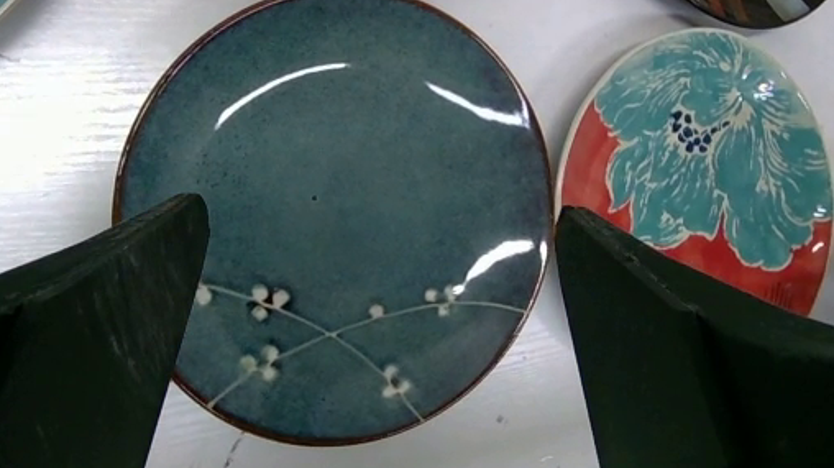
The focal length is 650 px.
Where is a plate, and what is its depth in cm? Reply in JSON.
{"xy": [358, 143], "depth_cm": 31.9}
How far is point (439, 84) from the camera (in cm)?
32.7
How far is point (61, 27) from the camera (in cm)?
27.6
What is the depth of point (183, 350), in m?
0.275
